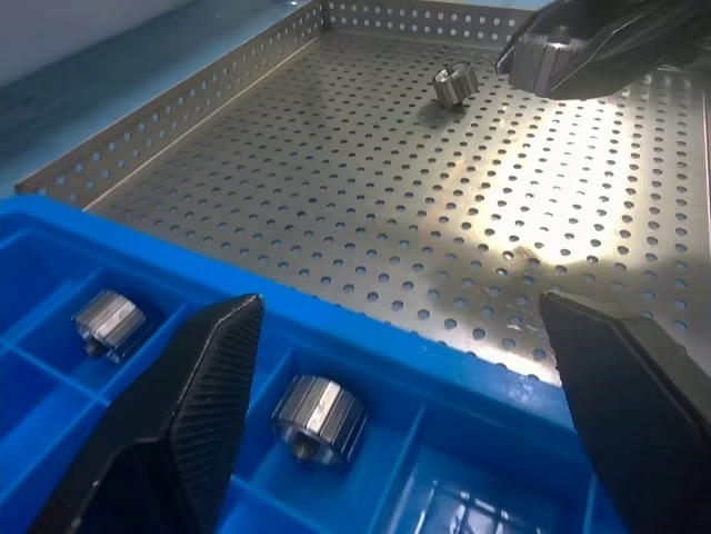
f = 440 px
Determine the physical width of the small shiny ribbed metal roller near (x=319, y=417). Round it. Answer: That'd be about 3 cm.
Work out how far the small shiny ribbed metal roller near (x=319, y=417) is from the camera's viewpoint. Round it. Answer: Its depth is about 15 cm.
